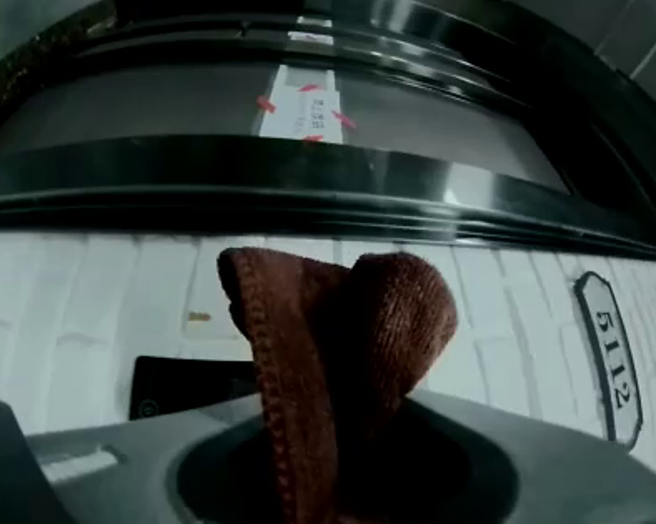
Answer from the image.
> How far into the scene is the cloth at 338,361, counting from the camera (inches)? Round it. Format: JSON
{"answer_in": 3}
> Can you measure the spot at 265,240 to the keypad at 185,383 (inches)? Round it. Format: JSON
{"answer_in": 5}
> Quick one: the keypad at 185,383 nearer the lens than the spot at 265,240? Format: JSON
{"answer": true}
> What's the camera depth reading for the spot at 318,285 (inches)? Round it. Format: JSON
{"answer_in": 4}
